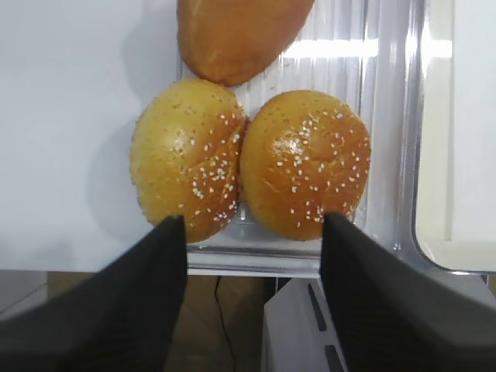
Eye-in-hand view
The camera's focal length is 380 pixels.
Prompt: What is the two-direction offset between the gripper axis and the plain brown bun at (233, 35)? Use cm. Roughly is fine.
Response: Shift 1 centimeter to the left and 6 centimeters up.

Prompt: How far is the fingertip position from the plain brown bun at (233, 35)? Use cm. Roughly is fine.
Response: I estimate 13 centimeters.

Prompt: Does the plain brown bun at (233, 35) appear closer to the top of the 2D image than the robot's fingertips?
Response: Yes.

